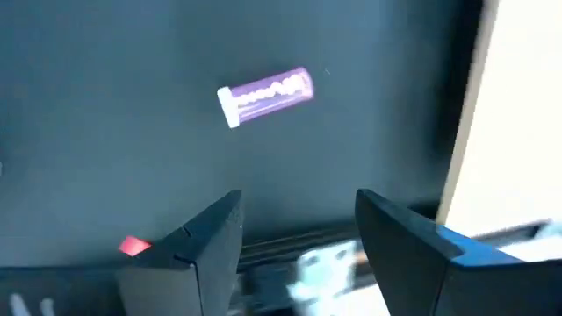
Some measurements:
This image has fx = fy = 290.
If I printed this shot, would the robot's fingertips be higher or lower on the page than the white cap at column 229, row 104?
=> lower
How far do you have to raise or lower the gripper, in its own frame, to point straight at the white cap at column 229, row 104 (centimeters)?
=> 2.2 up
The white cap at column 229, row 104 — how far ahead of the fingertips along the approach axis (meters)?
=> 0.095
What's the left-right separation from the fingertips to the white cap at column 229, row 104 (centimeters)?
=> 4.4 left
